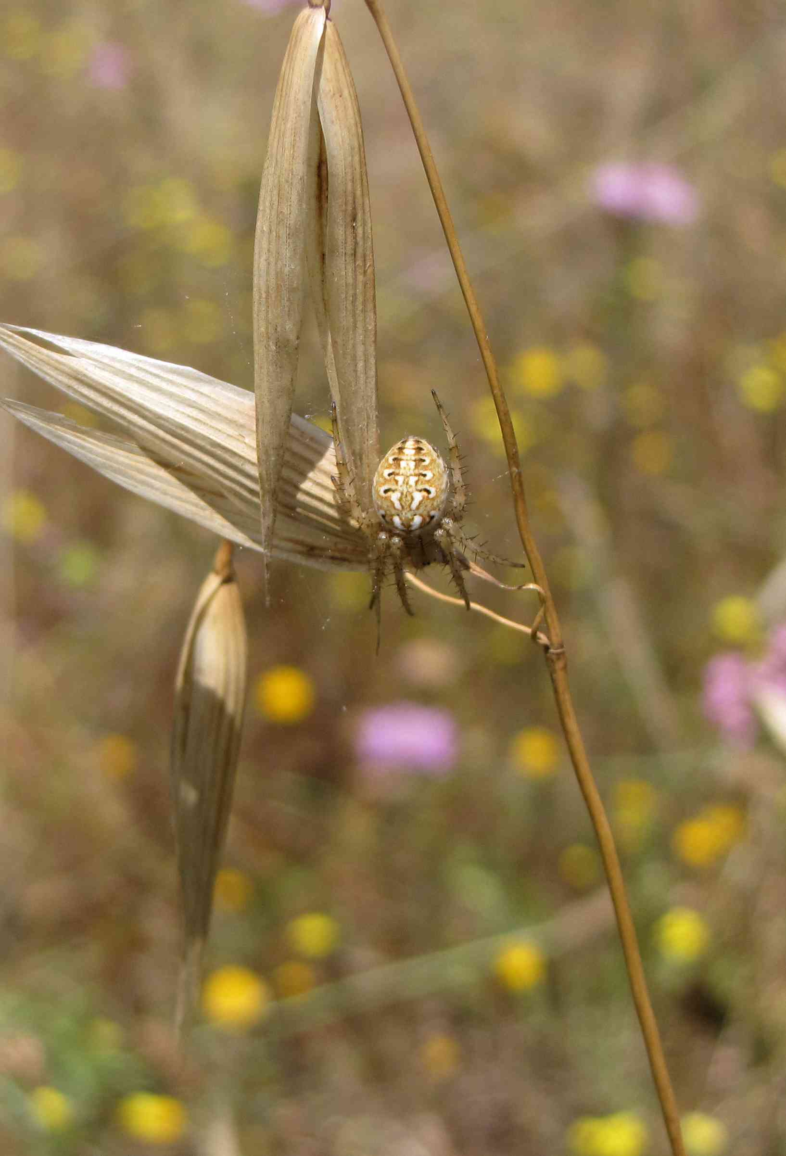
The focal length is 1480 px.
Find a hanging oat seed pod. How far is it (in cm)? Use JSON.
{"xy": [205, 757], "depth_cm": 7.9}
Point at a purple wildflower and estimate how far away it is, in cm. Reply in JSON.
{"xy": [645, 192], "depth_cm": 21.2}
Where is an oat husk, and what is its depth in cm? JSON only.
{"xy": [281, 257], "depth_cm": 6.5}
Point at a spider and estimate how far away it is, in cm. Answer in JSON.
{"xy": [413, 512], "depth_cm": 7.1}
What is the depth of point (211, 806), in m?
0.080
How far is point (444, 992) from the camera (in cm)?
16.6
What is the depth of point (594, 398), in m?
0.217
